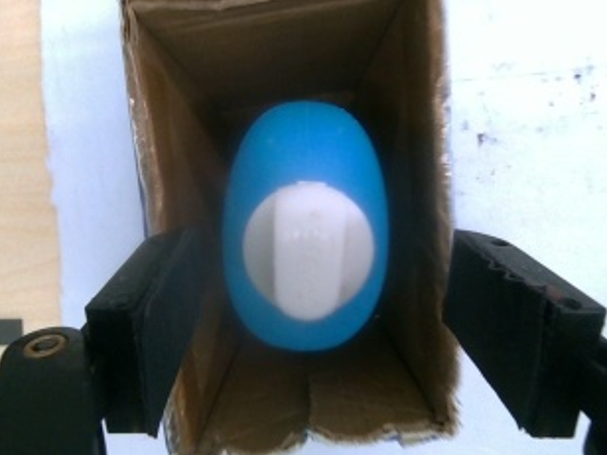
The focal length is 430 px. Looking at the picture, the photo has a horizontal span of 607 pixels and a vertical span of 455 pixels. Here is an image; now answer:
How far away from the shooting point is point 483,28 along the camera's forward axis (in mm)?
297

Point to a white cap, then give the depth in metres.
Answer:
(308, 251), 0.101 metres

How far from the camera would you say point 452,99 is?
29.9 cm

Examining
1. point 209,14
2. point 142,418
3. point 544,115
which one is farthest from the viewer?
point 544,115

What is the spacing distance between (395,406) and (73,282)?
0.254 metres

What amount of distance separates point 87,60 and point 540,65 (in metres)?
0.316

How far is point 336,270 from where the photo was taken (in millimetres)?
102

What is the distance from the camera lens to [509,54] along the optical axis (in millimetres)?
298

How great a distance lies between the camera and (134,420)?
7.1 cm

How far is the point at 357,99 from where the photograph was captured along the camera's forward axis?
0.825 ft

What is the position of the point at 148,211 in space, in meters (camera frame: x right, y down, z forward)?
(-0.050, -0.005, 0.136)

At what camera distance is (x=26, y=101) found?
1.016 feet

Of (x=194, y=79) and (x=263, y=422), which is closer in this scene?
(x=263, y=422)

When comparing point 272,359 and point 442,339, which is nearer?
point 442,339

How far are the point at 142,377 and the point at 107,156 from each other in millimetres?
269

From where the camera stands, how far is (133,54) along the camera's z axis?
132 millimetres

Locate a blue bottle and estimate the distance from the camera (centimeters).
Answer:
(310, 190), 10.5 centimeters

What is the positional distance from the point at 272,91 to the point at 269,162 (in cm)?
12.8

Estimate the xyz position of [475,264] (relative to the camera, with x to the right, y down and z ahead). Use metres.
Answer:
(0.035, 0.008, 0.090)
